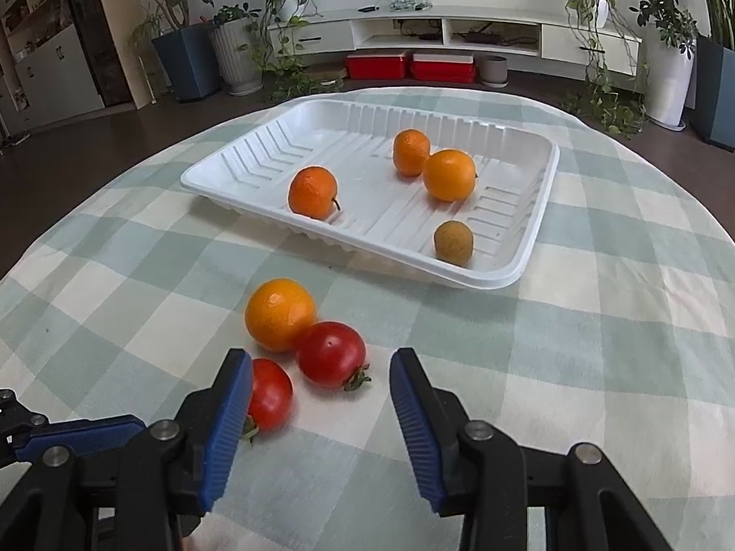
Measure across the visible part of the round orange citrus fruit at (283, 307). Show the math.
Real size ~ 3.7 cm
Endpoints: (257, 343), (301, 285)
Size in the image = sqrt((301 - 257)**2 + (343 - 285)**2) = 73 px
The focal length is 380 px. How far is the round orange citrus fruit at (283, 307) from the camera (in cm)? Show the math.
Depth = focal length * real size / size in the image = 380 * 3.7 / 73 = 19.3 cm
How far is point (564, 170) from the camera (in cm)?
28.2
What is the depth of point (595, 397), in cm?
13.9
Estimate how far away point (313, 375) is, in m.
0.169
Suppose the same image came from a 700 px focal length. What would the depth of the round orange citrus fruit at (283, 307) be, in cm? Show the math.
Depth = focal length * real size / size in the image = 700 * 3.7 / 73 = 35.5 cm
